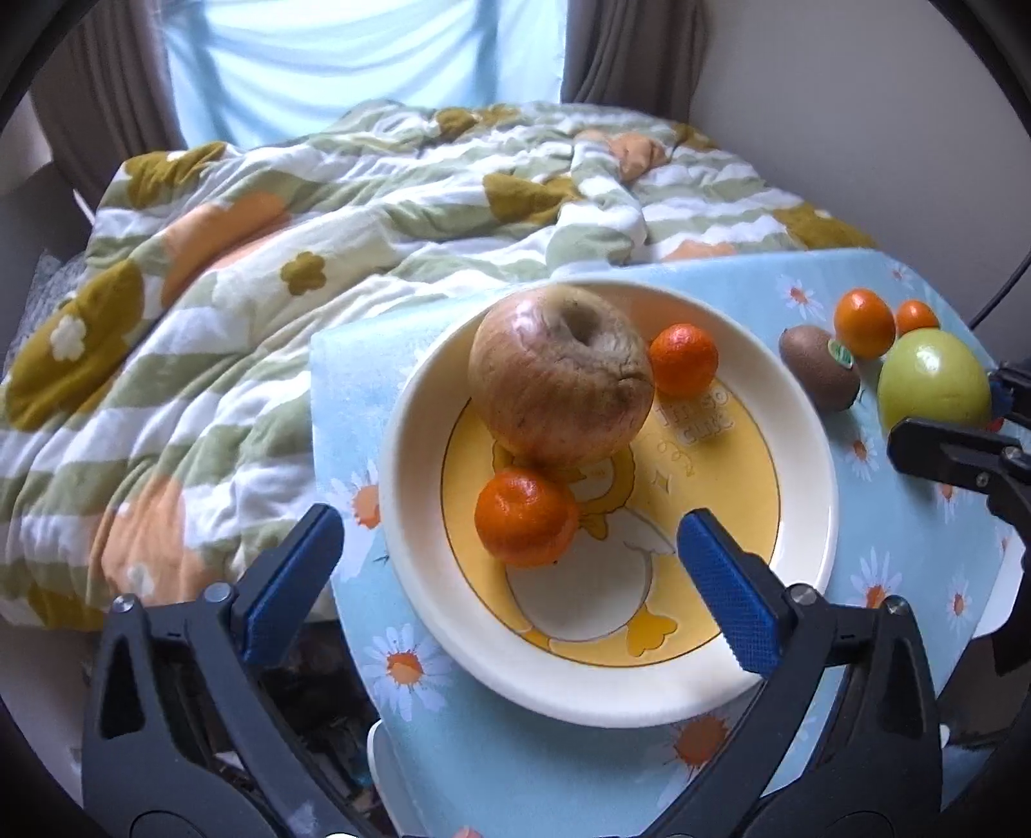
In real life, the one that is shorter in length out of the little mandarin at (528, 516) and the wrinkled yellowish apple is the little mandarin.
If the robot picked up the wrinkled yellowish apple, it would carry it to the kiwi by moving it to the right in the frame.
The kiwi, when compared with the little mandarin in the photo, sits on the right.
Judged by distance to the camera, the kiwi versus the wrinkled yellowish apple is farther.
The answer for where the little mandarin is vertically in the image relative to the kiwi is down.
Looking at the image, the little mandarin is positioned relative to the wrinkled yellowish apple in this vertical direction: down.
